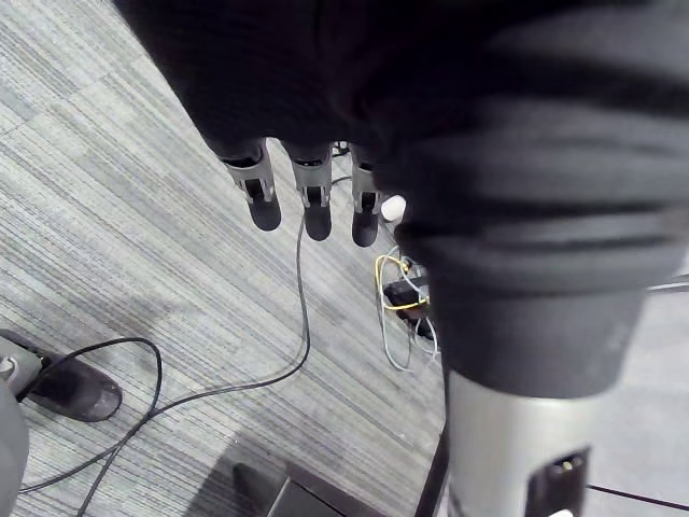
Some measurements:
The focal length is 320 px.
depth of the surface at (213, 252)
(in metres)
0.61 m
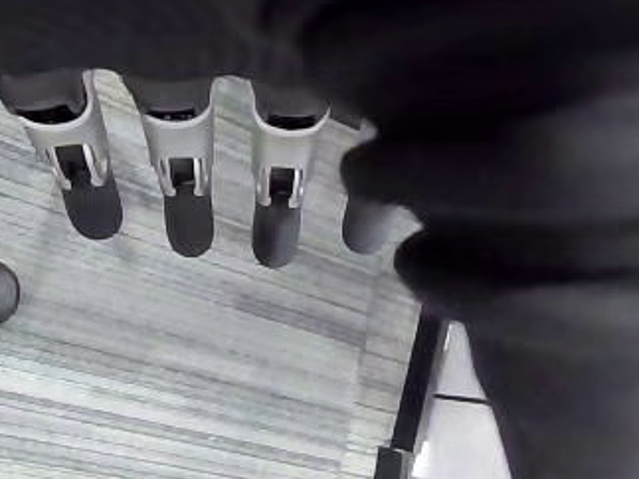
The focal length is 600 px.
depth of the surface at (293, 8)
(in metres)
0.06 m
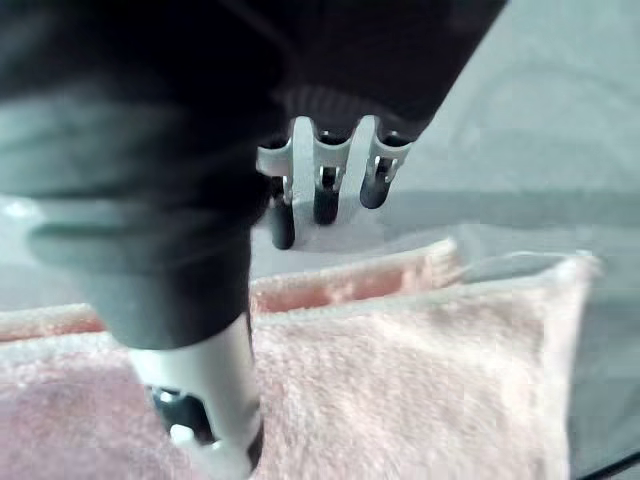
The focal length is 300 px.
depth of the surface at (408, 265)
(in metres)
0.22 m
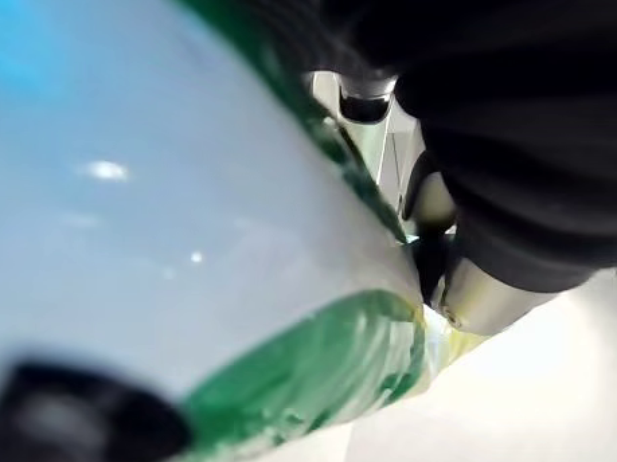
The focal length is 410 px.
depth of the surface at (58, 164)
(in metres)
0.05 m
